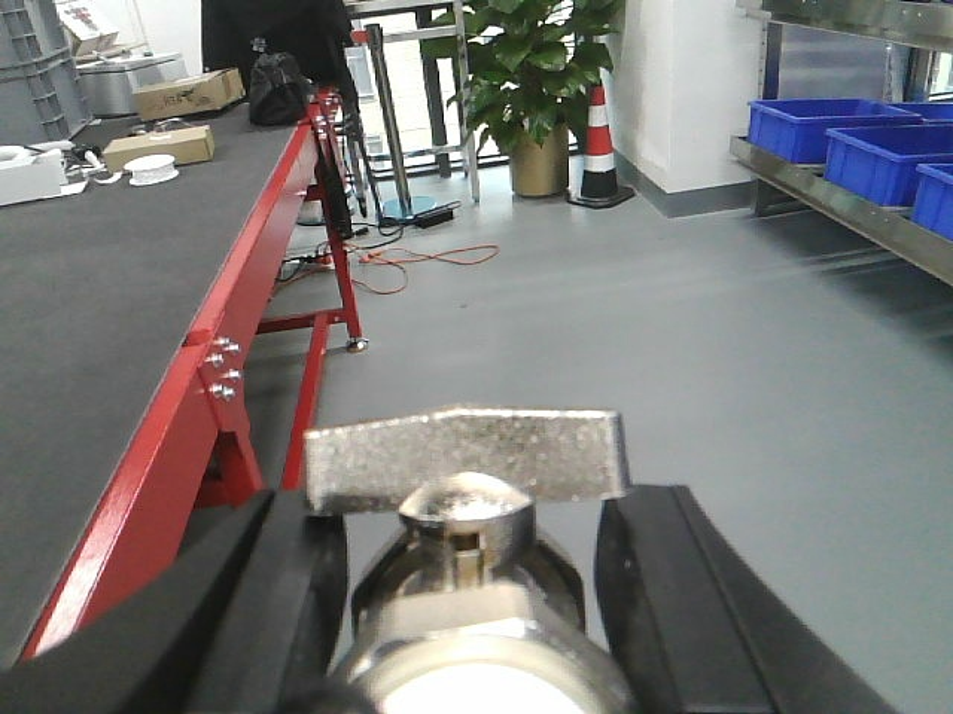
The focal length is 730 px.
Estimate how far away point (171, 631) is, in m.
0.083
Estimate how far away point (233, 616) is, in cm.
9.3
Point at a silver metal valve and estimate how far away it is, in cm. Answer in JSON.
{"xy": [462, 455], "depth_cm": 10.5}
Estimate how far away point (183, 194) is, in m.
1.480
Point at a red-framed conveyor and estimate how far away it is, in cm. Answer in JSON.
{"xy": [104, 299], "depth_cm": 104.8}
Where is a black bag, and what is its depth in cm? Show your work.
Position in the image: (277, 85)
Edge pixels: (249, 81), (312, 89)
Size in pixels = sqrt((312 - 249)^2 + (89 - 81)^2) = 64 px
Physical size: about 17.0 cm
Depth = focal length * physical size / size in pixels = 730 * 17.0 / 64 = 193.9 cm
